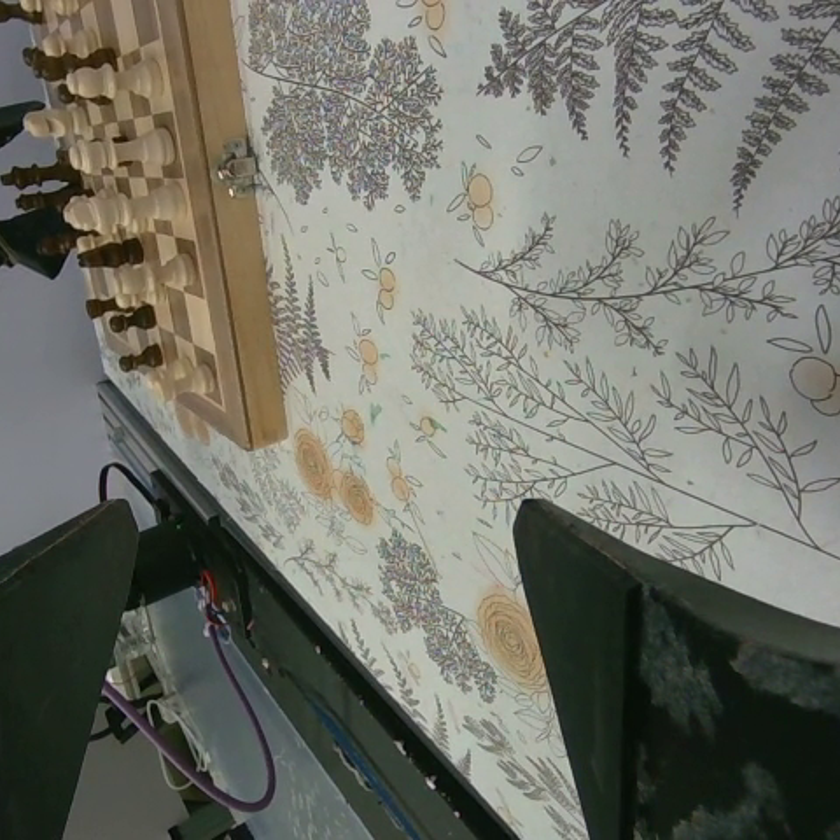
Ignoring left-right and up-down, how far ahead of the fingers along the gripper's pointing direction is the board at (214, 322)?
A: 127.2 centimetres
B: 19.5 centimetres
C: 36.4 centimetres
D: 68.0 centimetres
B
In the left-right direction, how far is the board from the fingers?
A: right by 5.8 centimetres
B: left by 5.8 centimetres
B
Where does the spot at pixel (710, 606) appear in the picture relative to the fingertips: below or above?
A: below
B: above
A
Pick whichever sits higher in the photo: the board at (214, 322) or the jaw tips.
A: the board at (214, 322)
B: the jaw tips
A
